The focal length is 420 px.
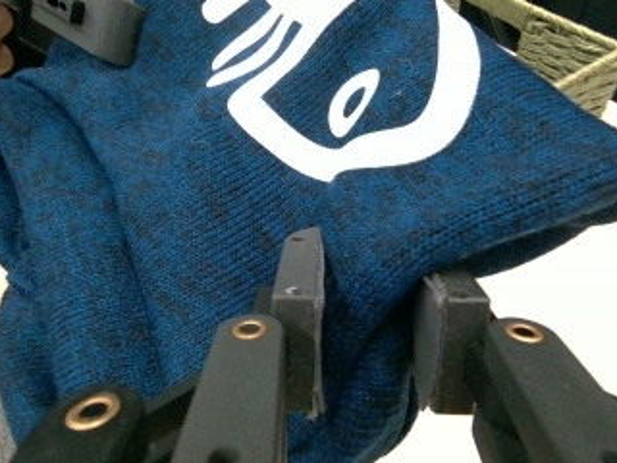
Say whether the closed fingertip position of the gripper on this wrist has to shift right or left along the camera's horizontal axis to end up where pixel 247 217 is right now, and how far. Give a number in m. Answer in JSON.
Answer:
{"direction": "left", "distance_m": 0.027}

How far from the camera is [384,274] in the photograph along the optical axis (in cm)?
7.7

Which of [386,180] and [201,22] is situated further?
[201,22]

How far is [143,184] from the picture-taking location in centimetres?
14.7

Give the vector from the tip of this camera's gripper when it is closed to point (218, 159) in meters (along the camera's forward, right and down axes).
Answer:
(0.001, -0.036, -0.026)

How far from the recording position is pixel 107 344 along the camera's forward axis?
109mm

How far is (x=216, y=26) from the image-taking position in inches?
6.18

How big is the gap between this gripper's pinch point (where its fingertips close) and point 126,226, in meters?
0.083

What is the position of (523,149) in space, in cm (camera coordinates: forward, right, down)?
(7.6, 4.0, -1.5)

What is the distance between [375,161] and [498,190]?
0.027 metres

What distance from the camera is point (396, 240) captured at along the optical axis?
0.077m

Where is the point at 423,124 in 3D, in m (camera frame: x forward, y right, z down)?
(0.089, 0.025, -0.023)

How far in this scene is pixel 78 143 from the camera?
0.166m

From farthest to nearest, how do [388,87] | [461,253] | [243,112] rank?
1. [243,112]
2. [388,87]
3. [461,253]

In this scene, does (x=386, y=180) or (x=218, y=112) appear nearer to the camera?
(x=386, y=180)

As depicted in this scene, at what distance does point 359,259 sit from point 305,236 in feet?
0.048

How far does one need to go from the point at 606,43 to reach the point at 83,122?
0.336 meters

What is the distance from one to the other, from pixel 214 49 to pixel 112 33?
0.038 m

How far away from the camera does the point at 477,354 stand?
6.6 cm

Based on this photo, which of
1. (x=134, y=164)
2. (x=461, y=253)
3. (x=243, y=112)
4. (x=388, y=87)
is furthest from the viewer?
(x=134, y=164)

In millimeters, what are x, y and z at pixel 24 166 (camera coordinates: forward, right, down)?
(157, -105, -24)

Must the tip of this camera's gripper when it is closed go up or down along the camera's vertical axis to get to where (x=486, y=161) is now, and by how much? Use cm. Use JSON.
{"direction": "up", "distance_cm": 2.0}

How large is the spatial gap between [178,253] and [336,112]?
5.4 centimetres

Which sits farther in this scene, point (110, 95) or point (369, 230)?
point (110, 95)

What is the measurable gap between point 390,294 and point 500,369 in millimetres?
24

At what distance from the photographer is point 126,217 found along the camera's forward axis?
0.148 meters

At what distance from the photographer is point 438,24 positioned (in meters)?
0.093
